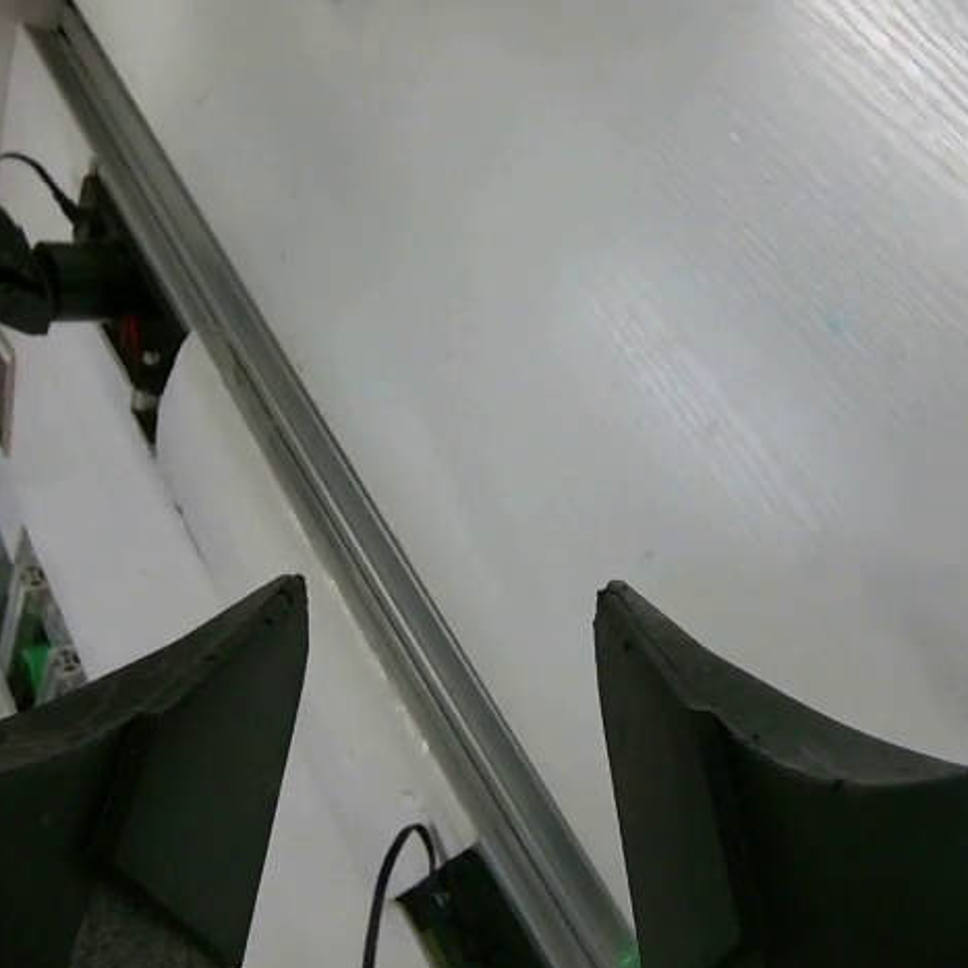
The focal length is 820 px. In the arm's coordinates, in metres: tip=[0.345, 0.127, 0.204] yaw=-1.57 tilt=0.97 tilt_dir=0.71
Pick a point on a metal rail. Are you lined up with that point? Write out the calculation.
Metal rail: at (560, 900)
Spot straight below the gripper: (845, 470)
Offset right in the picture ≈ -0.127 m
Offset up in the picture ≈ -0.244 m
Picture right, in the arm's axes = (cos(yaw), sin(yaw)) = (cos(-1.57), sin(-1.57)) = (0.001, -1.000)
Picture up, in the arm's axes = (-sin(yaw), cos(yaw)) = (1.000, 0.001)
Move = offset right * picture right + offset up * picture up = -0.127 * (0.001, -1.000) + (-0.244) * (1.000, 0.001) = (-0.244, 0.127) m
New position = tip + move = (0.345, 0.127) + (-0.244, 0.127) = (0.101, 0.254) m
Distance to move = sqrt((-0.244)^2 + 0.127^2) = 0.275 m
Lined up (within 0.02 m)? 0.275 >= 0.02, so no
